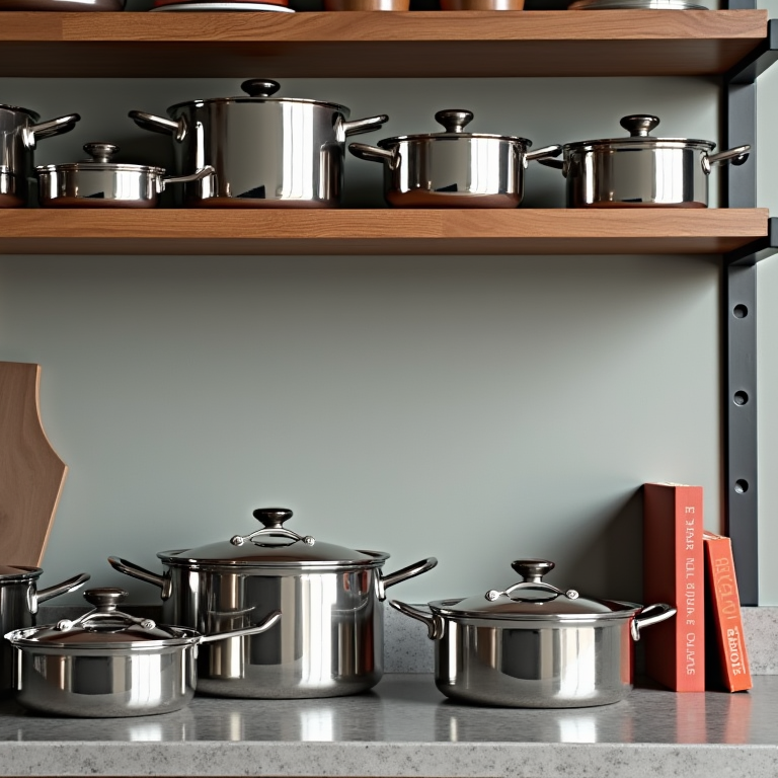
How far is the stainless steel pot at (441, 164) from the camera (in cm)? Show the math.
Edges: (349, 152), (561, 152)
Real size ≈ 22.5 cm
Apparent size = 561 − 349 = 212 px
Focal length ≈ 2430 px
Distance = focal length × real size / apparent size = 2430 × 22.5 / 212 = 257.9 cm
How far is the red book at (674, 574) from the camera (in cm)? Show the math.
Edges: (674, 484), (674, 691)
Real size ≈ 22.2 cm
Apparent size = 691 − 484 = 207 px
Distance = focal length × real size / apparent size = 2430 × 22.2 / 207 = 260.6 cm
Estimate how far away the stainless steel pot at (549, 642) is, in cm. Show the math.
Edges: (394, 608), (676, 610)
Real size ≈ 29.0 cm
Apparent size = √((676 − 394)² + (610 − 608)²) = 282 px
Distance = focal length × real size / apparent size = 2430 × 29.0 / 282 = 249.9 cm
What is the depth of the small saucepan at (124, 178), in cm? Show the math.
Edges: (36, 172), (213, 172)
Real size ≈ 18.7 cm
Apparent size = 213 − 36 = 177 px
Distance = focal length × real size / apparent size = 2430 × 18.7 / 177 = 256.7 cm
